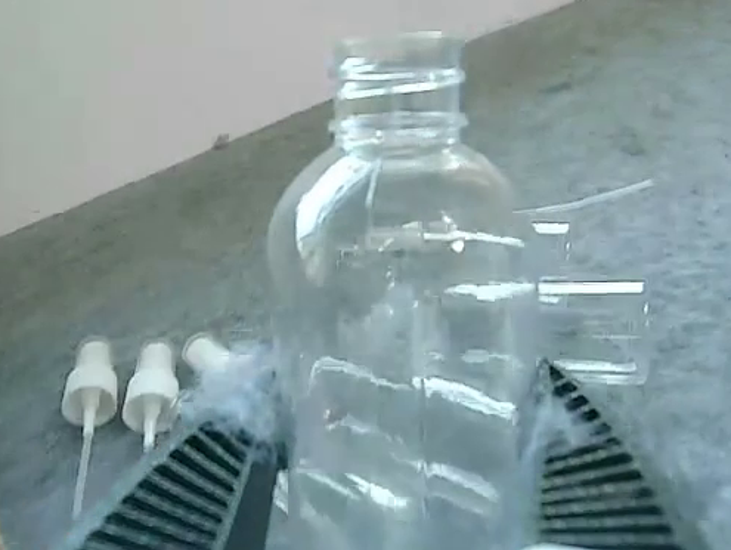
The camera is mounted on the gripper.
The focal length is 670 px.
Q1. I need the actual distance from the spot at pixel (268,25) to the spot at pixel (127,209), not the on-screen one. I need it in meters.
A1. Somewhere around 0.168m.

Q2. If I'm looking through this camera, how far away is the spot at pixel (268,25) in meters?
A2. I'd say 0.480m.

Q3. Kindly provide the distance between the spot at pixel (558,39) and the spot at pixel (24,80). I need it in meters.
A3. Straight line: 0.414m.

Q4. Taking 1m as the threshold, is the spot at pixel (188,92) beyond it from the camera?
A4. Nope

